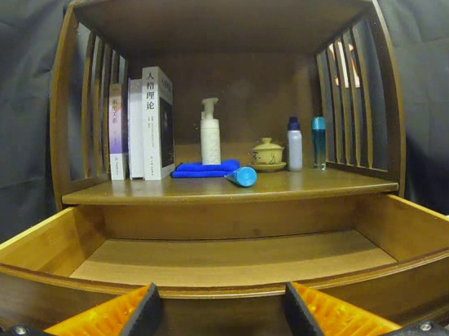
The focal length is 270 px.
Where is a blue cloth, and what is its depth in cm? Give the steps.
Position in the image: (190, 169)
Endpoints: (172, 172), (239, 167)
Apparent span = √((239 - 172)² + (172 - 167)²) = 67 px
True span ≈ 14.3 cm
Depth = focal length × true span / apparent span = 270 × 14.3 / 67 = 57.6 cm
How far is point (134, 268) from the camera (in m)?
0.36
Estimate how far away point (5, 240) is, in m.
0.71
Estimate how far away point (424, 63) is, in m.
0.89
